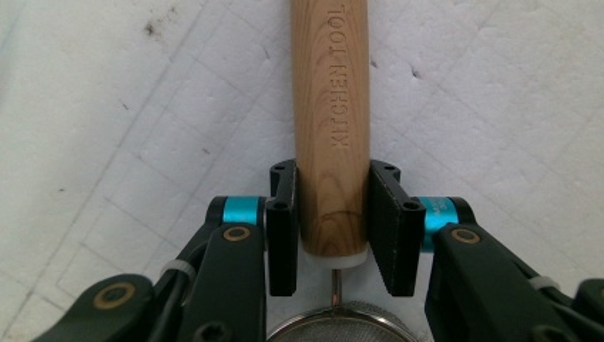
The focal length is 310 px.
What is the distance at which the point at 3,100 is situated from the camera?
10.7 centimetres

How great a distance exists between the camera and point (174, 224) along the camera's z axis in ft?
0.367

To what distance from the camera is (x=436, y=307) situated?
2.67 inches

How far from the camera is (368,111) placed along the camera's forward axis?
0.083 metres

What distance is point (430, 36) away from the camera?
0.101 meters

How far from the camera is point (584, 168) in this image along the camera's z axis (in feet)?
0.347

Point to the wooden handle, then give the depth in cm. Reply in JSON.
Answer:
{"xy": [332, 121], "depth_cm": 8.0}

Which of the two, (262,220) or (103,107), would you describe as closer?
(262,220)

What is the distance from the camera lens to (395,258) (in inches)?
2.78

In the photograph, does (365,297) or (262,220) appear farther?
(365,297)

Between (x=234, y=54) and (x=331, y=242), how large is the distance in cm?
6.9

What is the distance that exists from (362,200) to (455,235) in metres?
0.025

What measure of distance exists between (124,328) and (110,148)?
3.17 inches

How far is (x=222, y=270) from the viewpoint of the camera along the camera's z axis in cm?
5.6

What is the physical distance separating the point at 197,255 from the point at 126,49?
0.079 metres

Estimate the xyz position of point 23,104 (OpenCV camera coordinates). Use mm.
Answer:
(-97, -23, 107)

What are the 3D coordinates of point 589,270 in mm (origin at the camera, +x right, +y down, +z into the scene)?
(103, 36, 111)
